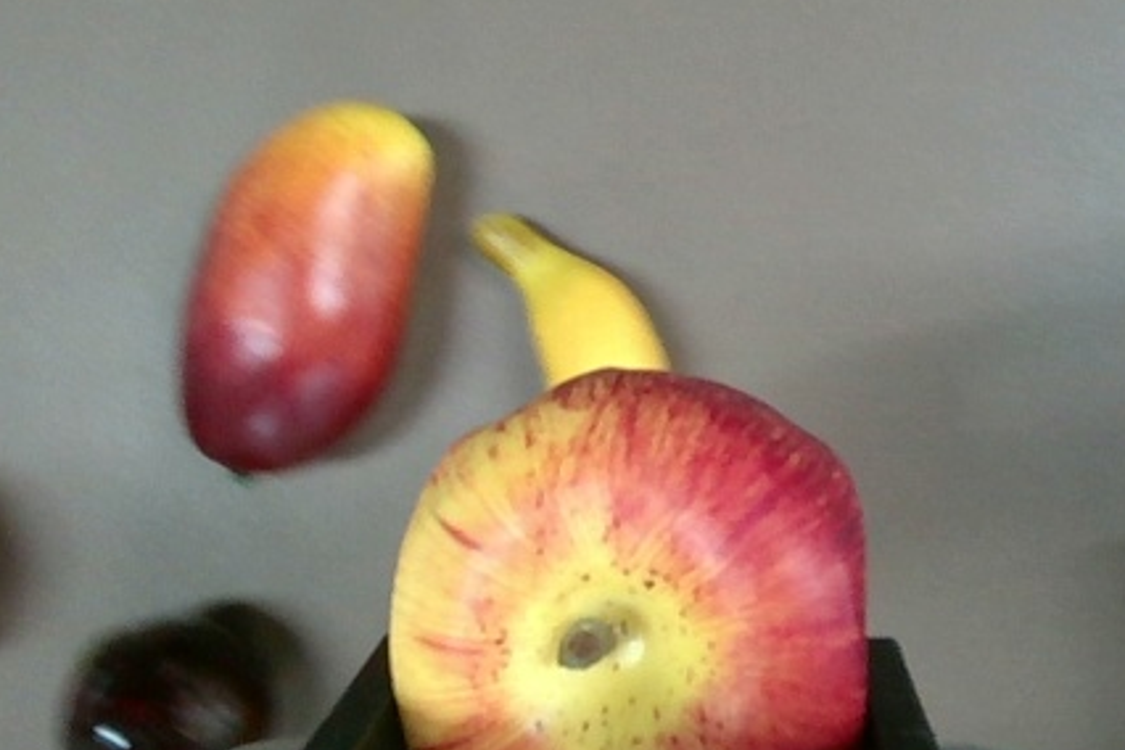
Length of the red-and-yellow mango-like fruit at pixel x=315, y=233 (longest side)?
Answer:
Around 4.6 inches
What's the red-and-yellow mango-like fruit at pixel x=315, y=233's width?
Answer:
Around 2.4 inches
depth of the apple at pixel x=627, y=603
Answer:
Around 4.9 inches
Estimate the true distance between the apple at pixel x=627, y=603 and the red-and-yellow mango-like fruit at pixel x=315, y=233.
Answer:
Around 8.4 inches
